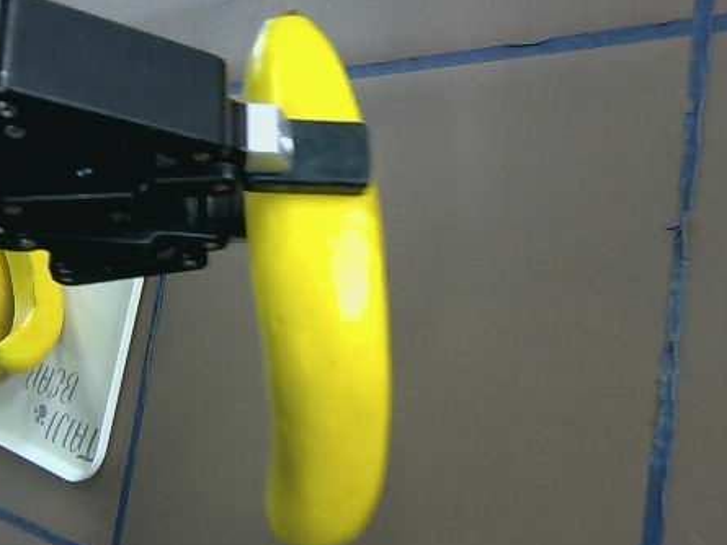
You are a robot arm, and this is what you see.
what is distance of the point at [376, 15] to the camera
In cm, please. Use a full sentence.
The camera is separated from the point at [376, 15] by 54.1cm.
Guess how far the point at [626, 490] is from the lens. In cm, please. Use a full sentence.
From the lens, the point at [626, 490] is about 39.8cm away.
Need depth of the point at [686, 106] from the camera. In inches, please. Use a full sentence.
The point at [686, 106] sits 16.2in from the camera.
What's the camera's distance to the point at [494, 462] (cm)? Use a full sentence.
Looking through the camera, the point at [494, 462] is about 43.8cm away.
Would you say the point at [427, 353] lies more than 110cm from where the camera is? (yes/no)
no
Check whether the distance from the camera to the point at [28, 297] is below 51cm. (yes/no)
no
